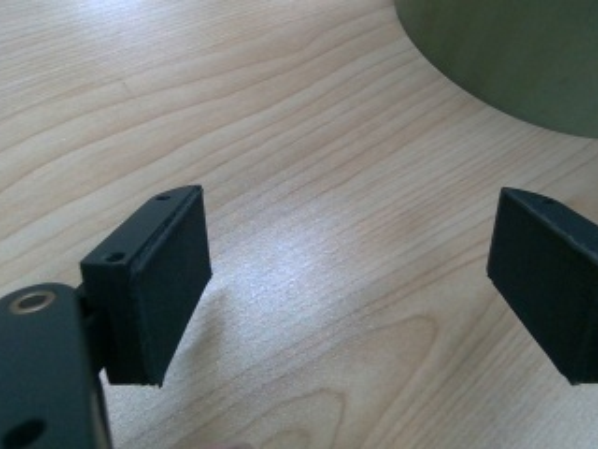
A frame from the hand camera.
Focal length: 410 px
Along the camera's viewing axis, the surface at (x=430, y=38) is 0.177 m out.
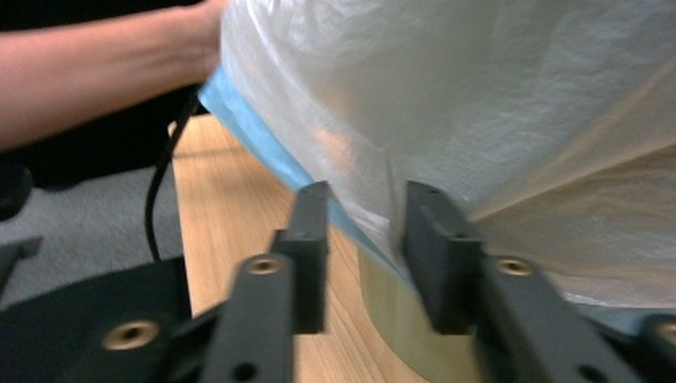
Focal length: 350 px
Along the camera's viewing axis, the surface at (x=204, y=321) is 0.061 m out.
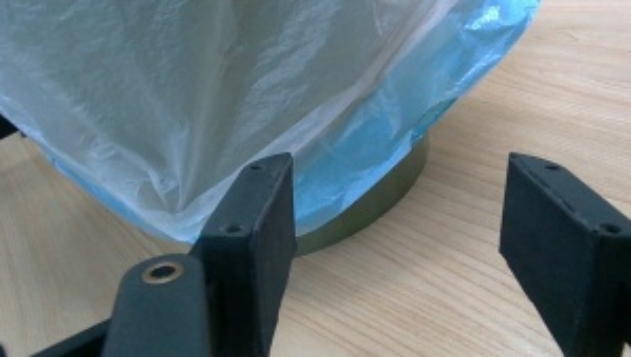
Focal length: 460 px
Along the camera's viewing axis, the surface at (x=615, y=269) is 0.070 m out.
